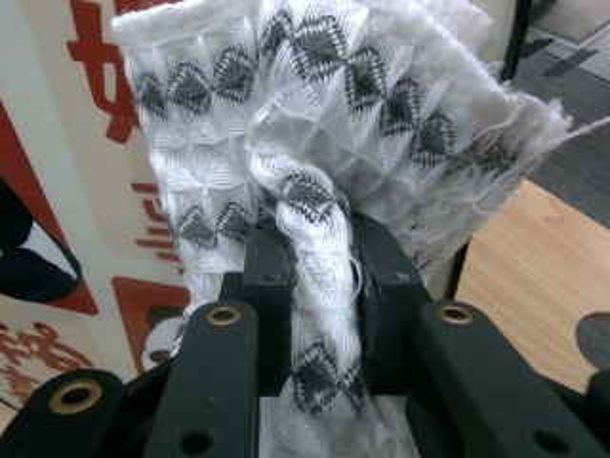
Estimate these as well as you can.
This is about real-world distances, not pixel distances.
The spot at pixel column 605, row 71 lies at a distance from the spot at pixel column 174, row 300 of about 169.5cm.
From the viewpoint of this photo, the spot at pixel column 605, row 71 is 140.2cm away.
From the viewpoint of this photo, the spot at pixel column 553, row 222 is 36.5cm away.
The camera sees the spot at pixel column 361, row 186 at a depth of 9.0cm.
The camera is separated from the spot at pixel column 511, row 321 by 32.0cm.
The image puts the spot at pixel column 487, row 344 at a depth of 6.4cm.
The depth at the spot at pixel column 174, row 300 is 17.5cm.
